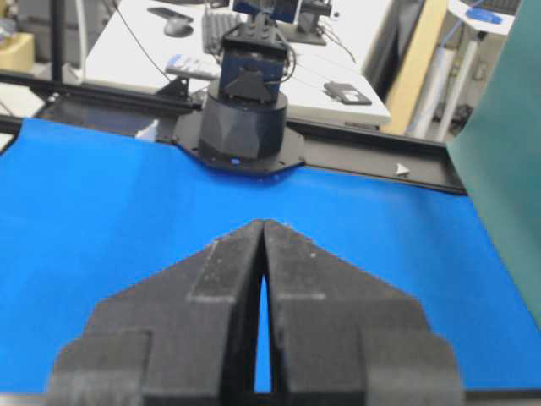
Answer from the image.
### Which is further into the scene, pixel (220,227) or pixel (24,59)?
pixel (24,59)

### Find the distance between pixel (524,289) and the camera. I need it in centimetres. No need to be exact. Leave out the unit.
65

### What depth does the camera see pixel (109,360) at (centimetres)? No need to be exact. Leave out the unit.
8

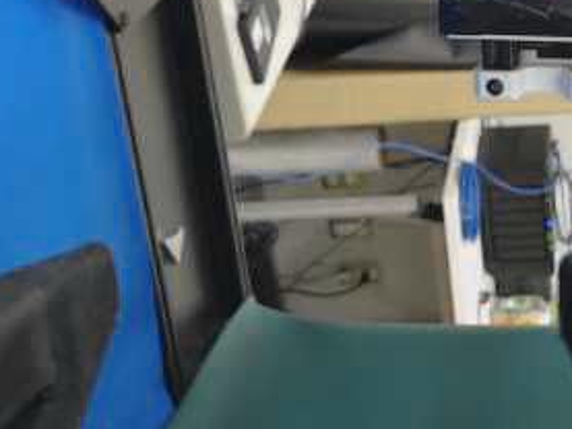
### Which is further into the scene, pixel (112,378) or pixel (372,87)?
pixel (372,87)

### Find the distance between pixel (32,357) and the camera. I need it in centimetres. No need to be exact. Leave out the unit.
12

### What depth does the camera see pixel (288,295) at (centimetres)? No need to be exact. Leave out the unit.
314

